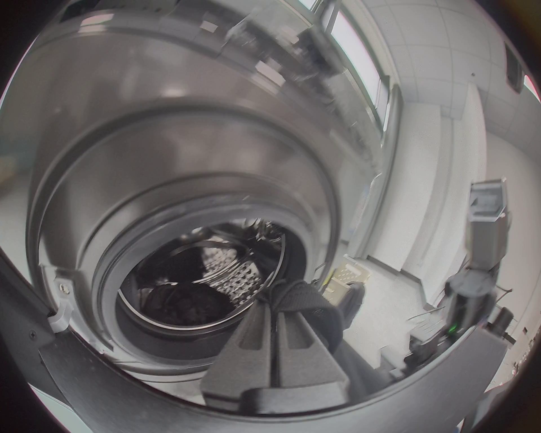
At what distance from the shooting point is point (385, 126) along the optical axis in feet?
5.122

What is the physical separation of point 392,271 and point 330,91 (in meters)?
2.555

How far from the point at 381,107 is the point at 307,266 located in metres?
2.555

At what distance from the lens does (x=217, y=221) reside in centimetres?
11.2

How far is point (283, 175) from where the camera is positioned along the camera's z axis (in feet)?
0.474

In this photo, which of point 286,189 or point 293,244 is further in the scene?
point 293,244

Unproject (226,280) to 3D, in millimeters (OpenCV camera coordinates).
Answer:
(-159, 231, 493)

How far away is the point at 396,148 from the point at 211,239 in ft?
8.476

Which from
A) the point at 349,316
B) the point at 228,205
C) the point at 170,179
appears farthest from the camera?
the point at 349,316

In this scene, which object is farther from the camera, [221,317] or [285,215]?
[221,317]

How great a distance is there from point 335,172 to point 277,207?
10.4 cm

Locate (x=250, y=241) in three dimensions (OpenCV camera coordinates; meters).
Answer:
(-0.073, 0.094, 0.542)

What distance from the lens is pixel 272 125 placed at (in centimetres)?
11.1

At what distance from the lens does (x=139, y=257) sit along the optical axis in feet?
0.267

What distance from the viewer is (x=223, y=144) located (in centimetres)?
9.9

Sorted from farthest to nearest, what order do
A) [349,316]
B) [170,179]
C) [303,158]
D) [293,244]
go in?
[349,316] > [293,244] > [303,158] > [170,179]

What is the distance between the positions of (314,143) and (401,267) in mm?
2522

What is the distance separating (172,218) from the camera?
8.9cm

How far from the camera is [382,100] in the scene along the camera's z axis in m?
1.428

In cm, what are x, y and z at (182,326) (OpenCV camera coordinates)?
(-18.0, 22.6, 22.8)

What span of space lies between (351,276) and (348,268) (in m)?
0.058

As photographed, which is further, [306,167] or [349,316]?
[349,316]

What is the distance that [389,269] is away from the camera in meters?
1.743
